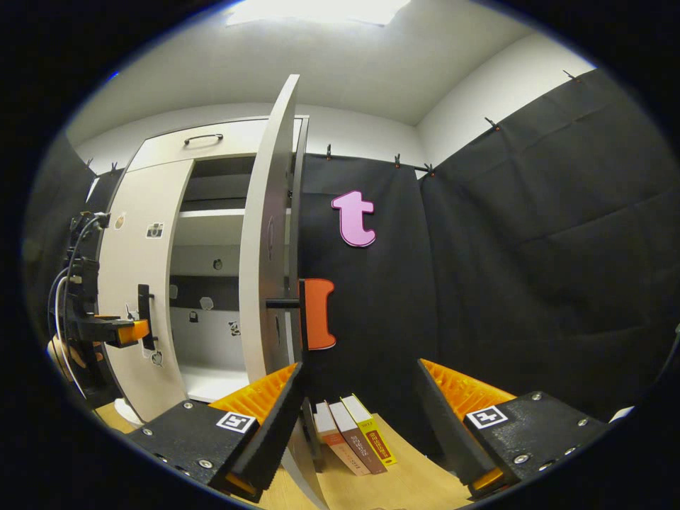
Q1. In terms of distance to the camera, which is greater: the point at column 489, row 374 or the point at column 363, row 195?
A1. point at column 363, row 195

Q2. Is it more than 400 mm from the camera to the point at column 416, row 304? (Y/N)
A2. Y

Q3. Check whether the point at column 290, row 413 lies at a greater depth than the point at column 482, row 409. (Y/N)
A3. Y

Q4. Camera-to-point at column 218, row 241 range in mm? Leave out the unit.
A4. 627

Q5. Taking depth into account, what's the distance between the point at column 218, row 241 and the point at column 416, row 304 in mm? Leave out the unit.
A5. 772

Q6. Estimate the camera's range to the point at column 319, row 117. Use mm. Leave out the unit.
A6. 1634

